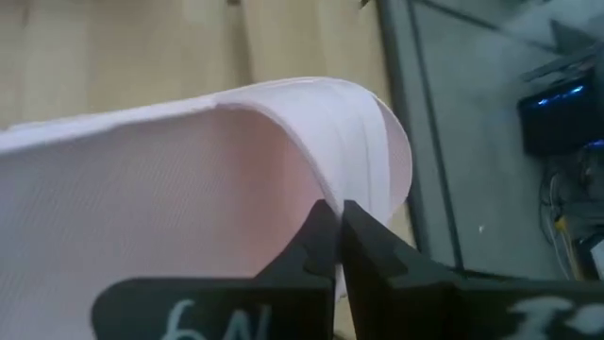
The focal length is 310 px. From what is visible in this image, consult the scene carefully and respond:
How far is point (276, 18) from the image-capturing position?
1.286 ft

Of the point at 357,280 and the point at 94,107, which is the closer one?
the point at 357,280

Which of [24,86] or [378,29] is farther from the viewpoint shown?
[378,29]

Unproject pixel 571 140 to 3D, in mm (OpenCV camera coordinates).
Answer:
(1859, -198, 2096)

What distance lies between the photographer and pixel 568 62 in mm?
2306

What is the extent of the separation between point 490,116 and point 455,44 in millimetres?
567

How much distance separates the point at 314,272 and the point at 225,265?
0.090m

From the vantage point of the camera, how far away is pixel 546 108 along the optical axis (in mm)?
2238

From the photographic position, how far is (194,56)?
0.371 metres

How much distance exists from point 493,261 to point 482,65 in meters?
1.395

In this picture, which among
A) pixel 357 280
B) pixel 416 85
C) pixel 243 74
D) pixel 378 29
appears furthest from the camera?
pixel 416 85

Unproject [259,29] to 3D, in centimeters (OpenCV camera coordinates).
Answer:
(-5.1, -17.1, 37.9)

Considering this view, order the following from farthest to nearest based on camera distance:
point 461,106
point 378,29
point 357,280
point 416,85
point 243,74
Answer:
point 461,106 > point 416,85 > point 378,29 > point 243,74 > point 357,280

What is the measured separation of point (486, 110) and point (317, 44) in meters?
2.205

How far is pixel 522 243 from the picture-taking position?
2.106 metres

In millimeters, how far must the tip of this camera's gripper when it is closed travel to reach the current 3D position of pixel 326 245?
36

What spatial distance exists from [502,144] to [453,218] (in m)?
0.815

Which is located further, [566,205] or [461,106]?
[566,205]

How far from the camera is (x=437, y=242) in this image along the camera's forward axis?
68.16 inches

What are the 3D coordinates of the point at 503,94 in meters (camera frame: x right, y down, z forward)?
(1.550, -0.566, 2.337)

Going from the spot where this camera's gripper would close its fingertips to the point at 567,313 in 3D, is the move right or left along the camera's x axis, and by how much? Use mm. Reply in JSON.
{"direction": "right", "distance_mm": 21}

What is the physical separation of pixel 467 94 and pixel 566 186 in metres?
1.177

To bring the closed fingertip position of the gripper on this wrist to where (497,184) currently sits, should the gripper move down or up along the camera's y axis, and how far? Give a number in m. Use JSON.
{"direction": "down", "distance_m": 0.087}

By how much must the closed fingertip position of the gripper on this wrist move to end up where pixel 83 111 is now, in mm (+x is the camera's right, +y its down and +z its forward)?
(-227, -75, 196)

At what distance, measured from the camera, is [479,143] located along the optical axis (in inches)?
81.48

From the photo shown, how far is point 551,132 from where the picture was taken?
7.193 feet

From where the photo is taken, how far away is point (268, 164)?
134mm
